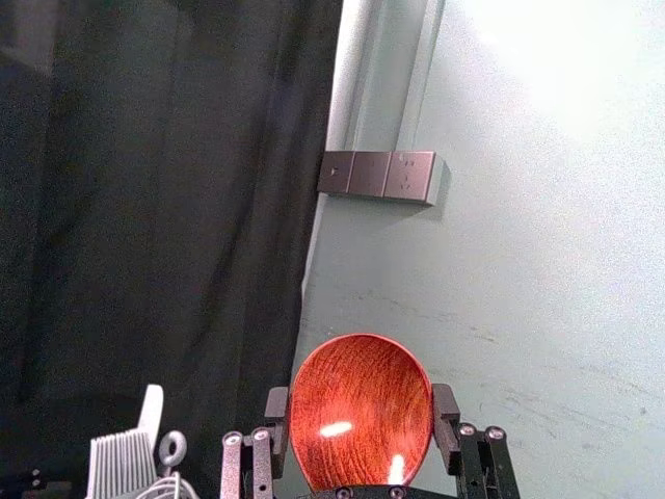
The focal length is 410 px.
Estimate the camera's range to the surface at (117,388). Use centimeters. Roughly is fine. Just the number.

78

From this vantage point, how far off is the surface at (419,336), in centimeters? Roughly is fine. Just the number.

72

How far off is the surface at (104,18) from whoever took this picture, in centimeters? Roughly is fine. Just the number.

66

